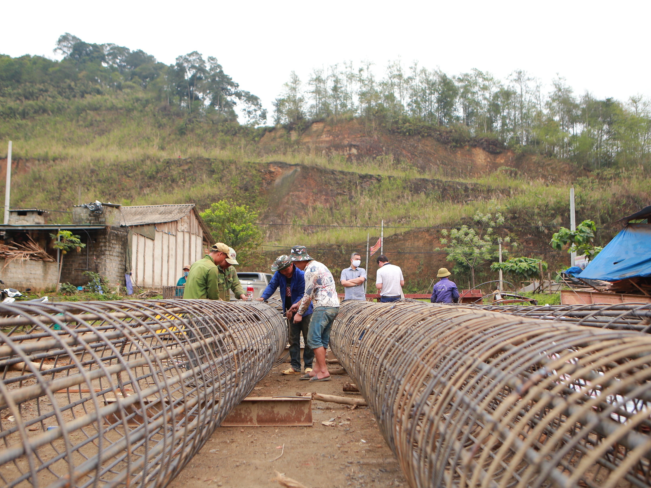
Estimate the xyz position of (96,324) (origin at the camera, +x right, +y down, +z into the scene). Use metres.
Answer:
(-2.98, 1.05, 5.84)

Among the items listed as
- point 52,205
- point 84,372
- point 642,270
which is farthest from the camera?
point 52,205

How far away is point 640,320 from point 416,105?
51.6 meters

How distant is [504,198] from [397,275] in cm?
2855

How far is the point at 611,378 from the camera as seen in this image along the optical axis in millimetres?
1574

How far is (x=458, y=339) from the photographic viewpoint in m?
2.64

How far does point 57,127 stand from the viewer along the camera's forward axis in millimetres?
46883

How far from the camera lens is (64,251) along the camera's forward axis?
14.7 meters

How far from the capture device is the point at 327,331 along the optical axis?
20.1 feet

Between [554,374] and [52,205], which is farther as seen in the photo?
[52,205]

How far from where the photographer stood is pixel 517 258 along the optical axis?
68.3ft

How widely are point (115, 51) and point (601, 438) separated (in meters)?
83.0

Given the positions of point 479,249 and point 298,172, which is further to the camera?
point 298,172

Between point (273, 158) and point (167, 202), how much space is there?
9.85 meters

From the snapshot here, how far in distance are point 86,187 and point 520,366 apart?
38.5 metres

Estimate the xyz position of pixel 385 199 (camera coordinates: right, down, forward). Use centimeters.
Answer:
(447, -332, 3398)

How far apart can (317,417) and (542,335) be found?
297 cm

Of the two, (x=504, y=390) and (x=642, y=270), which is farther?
(x=642, y=270)

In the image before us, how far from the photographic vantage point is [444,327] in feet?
9.82

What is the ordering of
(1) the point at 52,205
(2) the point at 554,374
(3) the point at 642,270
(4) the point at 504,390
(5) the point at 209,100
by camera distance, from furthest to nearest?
(5) the point at 209,100
(1) the point at 52,205
(3) the point at 642,270
(4) the point at 504,390
(2) the point at 554,374

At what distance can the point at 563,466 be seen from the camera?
2.15 metres

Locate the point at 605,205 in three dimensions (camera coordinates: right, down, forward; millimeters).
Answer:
(19341, -2633, 31792)

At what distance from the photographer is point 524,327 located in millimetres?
2350
